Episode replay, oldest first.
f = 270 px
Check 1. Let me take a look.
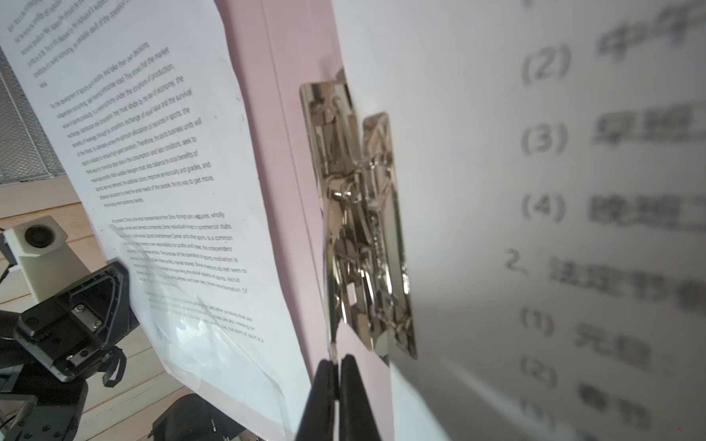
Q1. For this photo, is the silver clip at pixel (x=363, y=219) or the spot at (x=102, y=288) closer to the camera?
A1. the silver clip at pixel (x=363, y=219)

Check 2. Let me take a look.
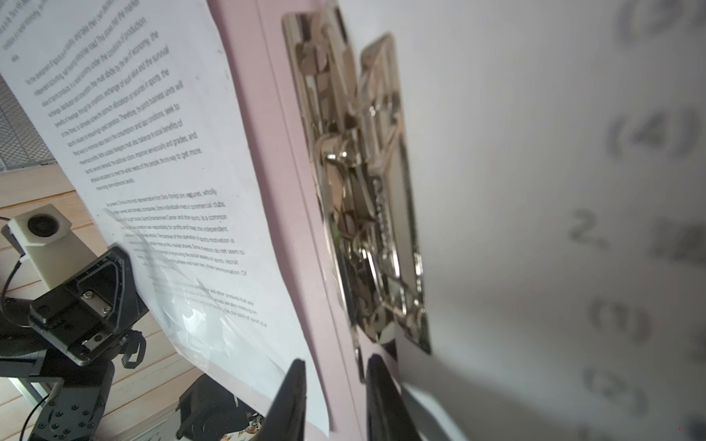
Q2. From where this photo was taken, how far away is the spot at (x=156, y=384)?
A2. ~63.4 centimetres

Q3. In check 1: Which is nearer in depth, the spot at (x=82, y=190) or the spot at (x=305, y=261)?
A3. the spot at (x=305, y=261)

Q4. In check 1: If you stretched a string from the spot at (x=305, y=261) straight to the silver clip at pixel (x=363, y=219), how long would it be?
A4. ~4.6 centimetres

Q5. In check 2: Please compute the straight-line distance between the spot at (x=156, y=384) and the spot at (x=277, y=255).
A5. ~80.1 centimetres

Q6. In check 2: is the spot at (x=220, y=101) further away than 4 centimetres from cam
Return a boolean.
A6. true

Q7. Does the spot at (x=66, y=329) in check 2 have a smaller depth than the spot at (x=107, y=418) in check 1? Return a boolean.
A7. true

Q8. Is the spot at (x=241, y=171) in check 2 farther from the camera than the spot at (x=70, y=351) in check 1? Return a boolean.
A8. false

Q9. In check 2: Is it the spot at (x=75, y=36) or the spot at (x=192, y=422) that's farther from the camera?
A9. the spot at (x=192, y=422)

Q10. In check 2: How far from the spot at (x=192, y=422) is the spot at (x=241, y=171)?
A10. ~41.3 centimetres

